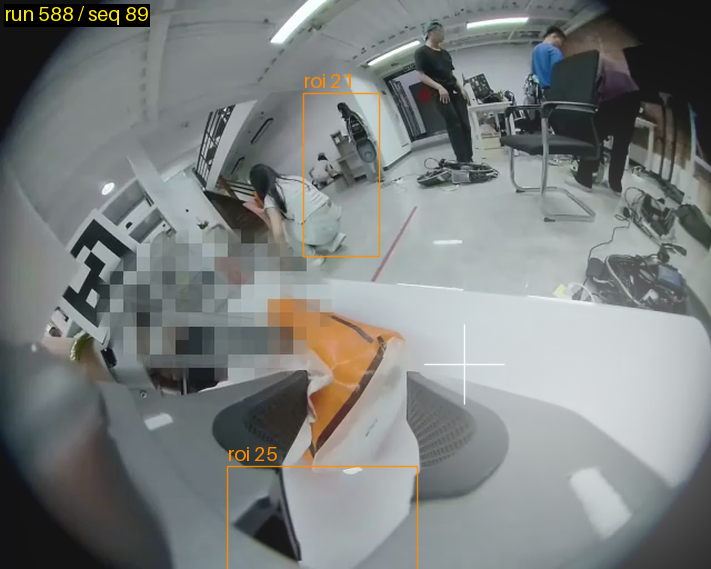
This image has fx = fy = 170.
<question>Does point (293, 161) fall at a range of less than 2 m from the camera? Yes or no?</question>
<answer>no</answer>
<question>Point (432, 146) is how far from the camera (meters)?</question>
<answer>3.65 m</answer>
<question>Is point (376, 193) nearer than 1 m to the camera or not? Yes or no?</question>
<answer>no</answer>
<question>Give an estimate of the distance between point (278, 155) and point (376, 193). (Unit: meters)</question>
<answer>3.66 m</answer>
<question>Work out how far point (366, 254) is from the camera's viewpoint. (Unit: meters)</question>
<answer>1.14 m</answer>
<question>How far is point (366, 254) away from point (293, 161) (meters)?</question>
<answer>4.48 m</answer>
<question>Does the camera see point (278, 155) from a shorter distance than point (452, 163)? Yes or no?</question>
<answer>no</answer>
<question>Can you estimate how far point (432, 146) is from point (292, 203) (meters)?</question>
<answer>5.07 m</answer>
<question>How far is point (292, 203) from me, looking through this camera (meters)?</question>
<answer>1.01 m</answer>
